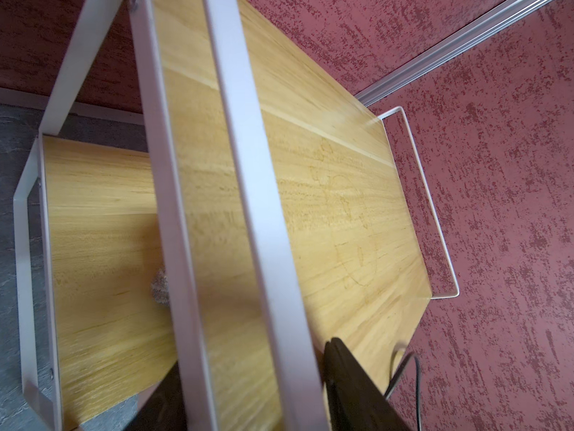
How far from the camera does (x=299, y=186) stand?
10.8 cm

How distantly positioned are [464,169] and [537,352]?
1.271 ft

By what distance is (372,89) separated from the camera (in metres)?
0.649

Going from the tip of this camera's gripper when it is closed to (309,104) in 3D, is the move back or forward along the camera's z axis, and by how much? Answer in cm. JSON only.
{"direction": "forward", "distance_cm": 4.5}

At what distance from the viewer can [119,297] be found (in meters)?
0.184

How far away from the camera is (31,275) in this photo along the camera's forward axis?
25.1cm

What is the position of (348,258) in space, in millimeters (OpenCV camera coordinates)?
(31, 21, 130)

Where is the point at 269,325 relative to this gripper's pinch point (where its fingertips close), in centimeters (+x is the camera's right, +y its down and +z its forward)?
(0.4, -2.4, -3.5)

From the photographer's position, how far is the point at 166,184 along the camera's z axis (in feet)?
0.193

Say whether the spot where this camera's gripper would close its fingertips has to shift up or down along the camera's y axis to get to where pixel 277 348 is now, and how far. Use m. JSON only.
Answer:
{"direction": "up", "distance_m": 0.019}

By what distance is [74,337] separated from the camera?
156 mm

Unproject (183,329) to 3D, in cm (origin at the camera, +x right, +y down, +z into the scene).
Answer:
(-2.5, 2.6, 5.6)

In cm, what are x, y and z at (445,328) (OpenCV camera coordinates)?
(39.3, 26.4, 64.5)

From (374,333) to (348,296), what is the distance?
1.21 inches

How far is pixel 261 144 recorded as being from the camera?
0.066 meters

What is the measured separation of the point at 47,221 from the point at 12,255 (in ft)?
0.539

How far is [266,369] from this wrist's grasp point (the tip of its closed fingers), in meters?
0.029

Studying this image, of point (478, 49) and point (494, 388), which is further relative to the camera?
point (494, 388)

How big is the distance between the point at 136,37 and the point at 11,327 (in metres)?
0.343

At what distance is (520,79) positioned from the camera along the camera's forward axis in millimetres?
527

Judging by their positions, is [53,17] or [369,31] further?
[369,31]

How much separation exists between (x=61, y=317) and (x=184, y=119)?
0.180 m

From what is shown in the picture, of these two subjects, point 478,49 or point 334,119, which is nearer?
point 334,119

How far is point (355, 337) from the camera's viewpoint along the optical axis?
0.376 feet

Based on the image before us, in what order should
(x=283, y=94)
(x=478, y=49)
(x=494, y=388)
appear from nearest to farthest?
(x=283, y=94) → (x=478, y=49) → (x=494, y=388)

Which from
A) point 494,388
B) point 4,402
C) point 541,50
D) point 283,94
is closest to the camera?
point 283,94

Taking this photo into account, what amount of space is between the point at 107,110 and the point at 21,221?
208 mm
